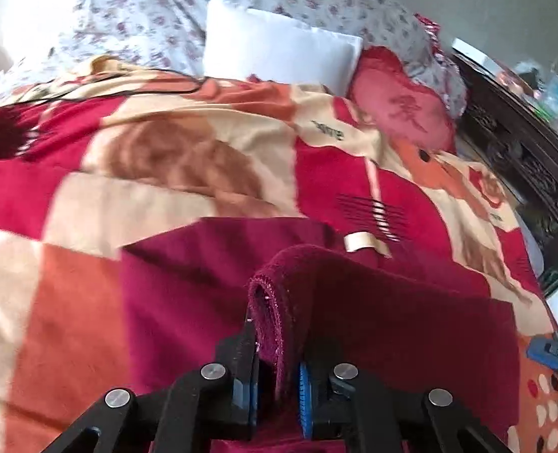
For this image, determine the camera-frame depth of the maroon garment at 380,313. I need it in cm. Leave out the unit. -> 14
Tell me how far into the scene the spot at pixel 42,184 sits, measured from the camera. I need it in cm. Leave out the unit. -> 21
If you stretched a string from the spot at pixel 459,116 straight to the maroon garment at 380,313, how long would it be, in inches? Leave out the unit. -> 47
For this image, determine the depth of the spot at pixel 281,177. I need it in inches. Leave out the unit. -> 15
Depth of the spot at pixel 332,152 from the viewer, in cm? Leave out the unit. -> 46
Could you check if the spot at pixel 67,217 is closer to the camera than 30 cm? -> yes
